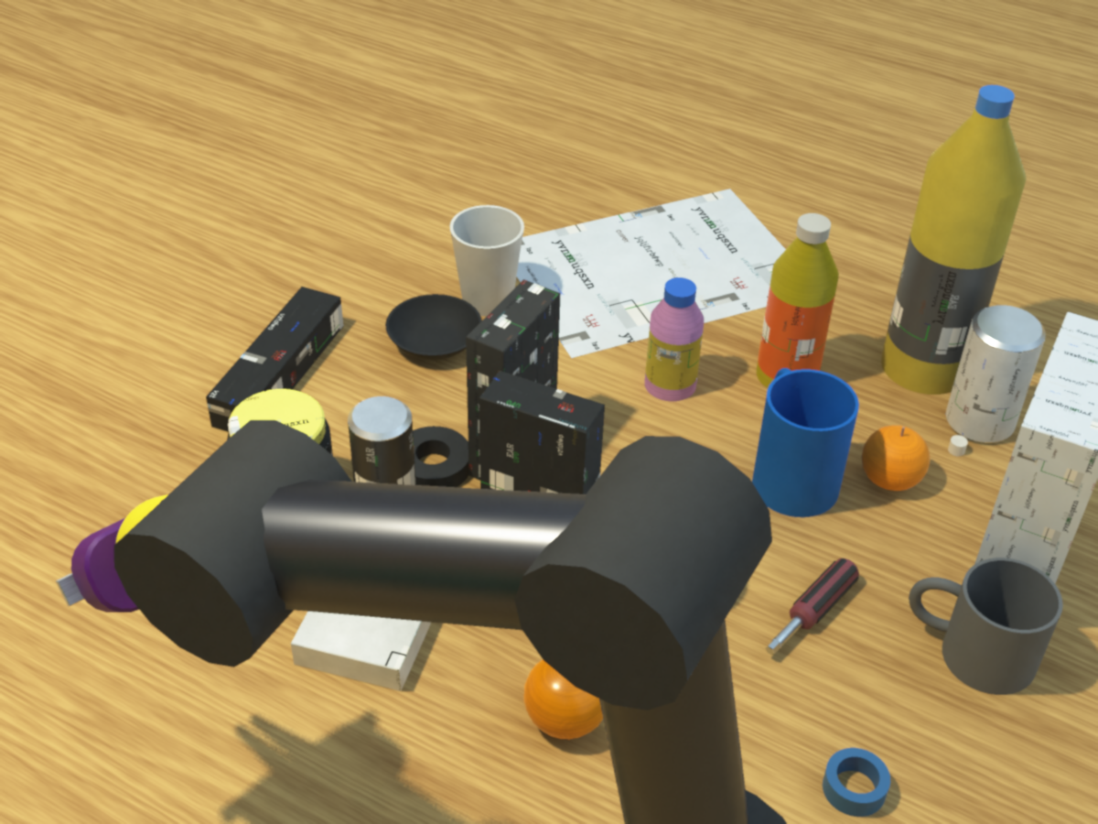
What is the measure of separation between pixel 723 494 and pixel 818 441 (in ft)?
1.821

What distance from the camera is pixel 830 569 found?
1.213 meters

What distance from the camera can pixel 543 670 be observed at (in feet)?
3.554

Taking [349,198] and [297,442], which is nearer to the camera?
[297,442]

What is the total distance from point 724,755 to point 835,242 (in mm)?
955

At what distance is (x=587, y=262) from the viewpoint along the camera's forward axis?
1.560 m

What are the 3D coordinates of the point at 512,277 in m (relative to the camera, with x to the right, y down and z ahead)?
(-0.037, -0.138, 1.465)

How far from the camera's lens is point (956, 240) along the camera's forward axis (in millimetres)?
1289

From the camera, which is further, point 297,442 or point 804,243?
point 804,243

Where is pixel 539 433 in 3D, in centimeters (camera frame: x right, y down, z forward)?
(-0.8, 1.7, 112.5)

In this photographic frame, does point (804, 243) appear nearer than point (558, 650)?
No

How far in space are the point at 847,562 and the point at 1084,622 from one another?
0.204 meters

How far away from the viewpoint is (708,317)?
1494 millimetres

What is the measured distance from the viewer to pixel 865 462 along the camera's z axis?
1.298m

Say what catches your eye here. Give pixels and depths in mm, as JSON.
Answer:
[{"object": "bowl", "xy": [432, 325], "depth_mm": 1468}, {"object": "screwdriver", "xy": [817, 600], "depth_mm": 1184}]

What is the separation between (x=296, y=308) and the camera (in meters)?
1.426

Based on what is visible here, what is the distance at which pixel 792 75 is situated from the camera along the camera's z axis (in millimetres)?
1872

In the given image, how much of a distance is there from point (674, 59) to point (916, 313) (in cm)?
68.0
